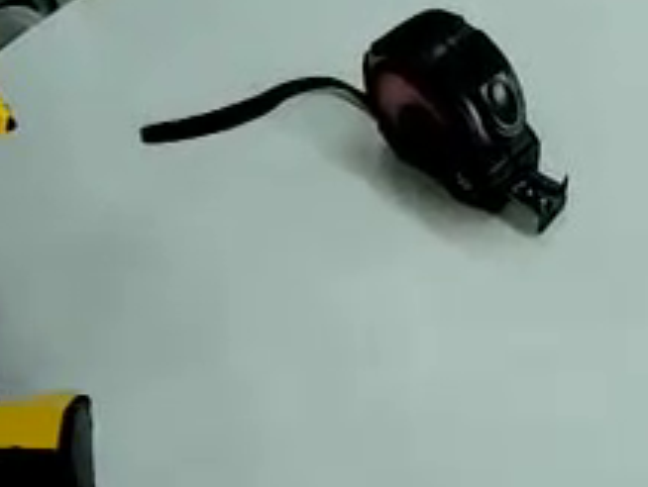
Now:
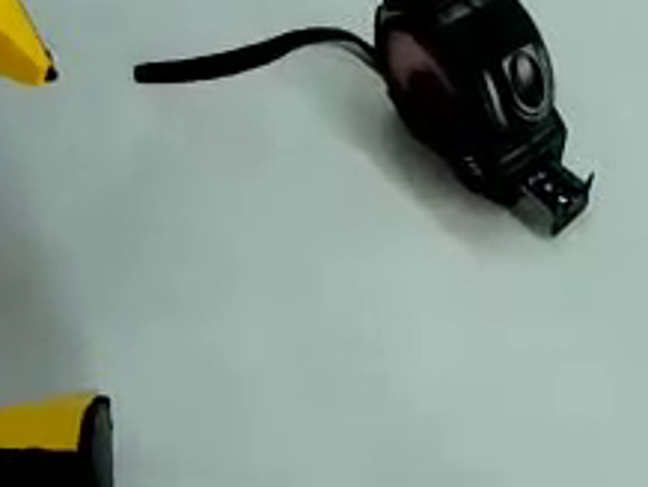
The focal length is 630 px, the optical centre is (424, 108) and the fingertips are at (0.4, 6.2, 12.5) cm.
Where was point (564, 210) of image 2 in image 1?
[546, 210]
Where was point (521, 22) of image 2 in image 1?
[492, 53]
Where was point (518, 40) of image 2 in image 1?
[492, 69]
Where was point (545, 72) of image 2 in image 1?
[517, 94]
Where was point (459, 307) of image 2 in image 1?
[465, 304]
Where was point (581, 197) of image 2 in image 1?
[559, 197]
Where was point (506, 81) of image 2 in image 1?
[485, 105]
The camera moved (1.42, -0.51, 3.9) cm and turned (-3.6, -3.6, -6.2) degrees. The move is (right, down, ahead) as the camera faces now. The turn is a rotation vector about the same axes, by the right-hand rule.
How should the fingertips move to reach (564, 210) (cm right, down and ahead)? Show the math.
Match in image 1: (546, 210)
Lens distortion: small
Corrected for the turn = (546, 210) rotated by (3.6, 3.6, 6.2) degrees = (577, 186)
Disparity in y = 186 - 210 = -24 px
Pixels from centre = 186 - 108 = 78 px
Depth = (focal length * move down - pixels from centre * move ahead) / disparity = (630 * (-0.51) - 78 * 3.9) / (-24) = (-321.3 - 304.2) / (-24) = -625.5 / (-24) = 26.1 cm
Right of the camera ≈ 5.9 cm
Down from the camera ≈ 4.3 cm
From the fingertips = (right, down, depth) - fingertips = (5.9, 4.3, 26.1) - (0.4, 6.2, 12.5) = (5.5, -1.9, 13.6) cm
Between the fingers? no
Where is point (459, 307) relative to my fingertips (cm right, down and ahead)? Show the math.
Match in image 1: (465, 304)
Lens distortion: small
Corrected for the turn = (465, 304) rotated by (3.6, 3.6, 6.2) degrees = (485, 268)
Disparity in y = 268 - 307 = -39 px
Pixels from centre = 268 - 108 = 160 px
Depth = (focal length * move down - pixels from centre * move ahead) / disparity = (630 * (-0.51) - 160 * 3.9) / (-39) = (-321.3 - 624) / (-39) = -945.3 / (-39) = 24.2 cm
Right of the camera ≈ 1.4 cm
Down from the camera ≈ 8.0 cm
From the fingertips = (right, down, depth) - fingertips = (1.4, 8.0, 24.2) - (0.4, 6.2, 12.5) = (1.0, 1.8, 11.7) cm
Between the fingers? no
